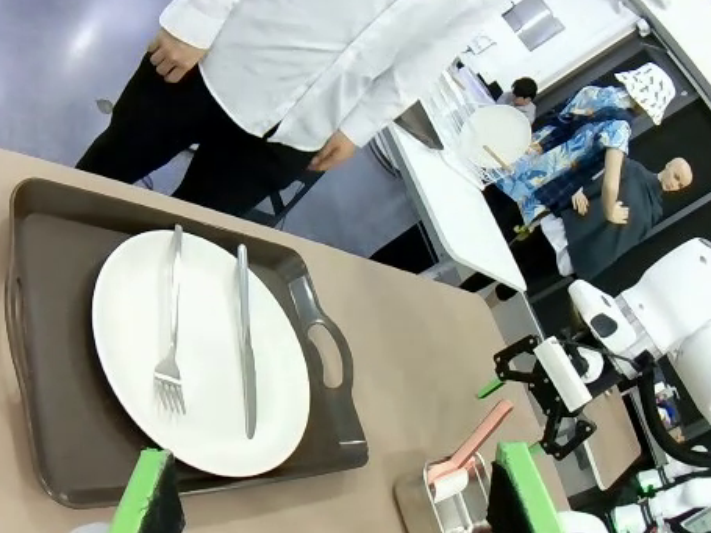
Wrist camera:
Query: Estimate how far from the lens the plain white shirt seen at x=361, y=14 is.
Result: About 0.795 meters.
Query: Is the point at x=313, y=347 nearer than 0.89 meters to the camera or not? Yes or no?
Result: Yes
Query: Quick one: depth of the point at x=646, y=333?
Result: The camera is 0.552 meters from the point at x=646, y=333.
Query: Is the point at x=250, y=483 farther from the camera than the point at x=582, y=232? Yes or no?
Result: No
